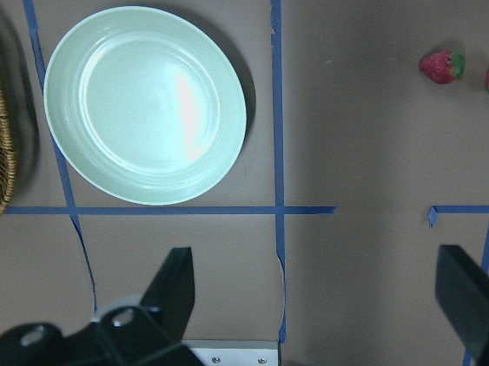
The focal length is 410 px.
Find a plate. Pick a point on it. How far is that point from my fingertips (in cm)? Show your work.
Where the fingertips would meet: at (314, 255), depth ~ 15.9 cm
Plate: at (145, 101), depth ~ 41.2 cm
Forward = object depth - fingertip depth = 41.2 - 15.9 = 25.3 cm
Right of the fingertips ~ -15.3 cm
Down from the fingertips ~ -9.5 cm
Straight-line distance = sqrt(forward**2 + right**2 + down**2) = sqrt(25.3**2 + (-15.3)**2 + (-9.5)**2) = 31.1 cm
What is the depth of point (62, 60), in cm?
38.4
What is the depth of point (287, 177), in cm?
44.4
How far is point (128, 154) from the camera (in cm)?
43.2
